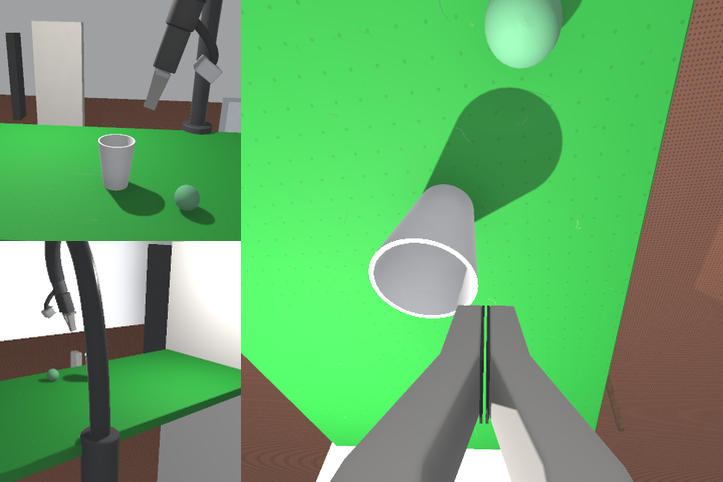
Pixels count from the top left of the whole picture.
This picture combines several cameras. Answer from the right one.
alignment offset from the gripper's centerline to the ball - right: 2 cm, then up: 10 cm
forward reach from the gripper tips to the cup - 15 cm
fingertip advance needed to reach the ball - 10 cm
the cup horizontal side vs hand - left
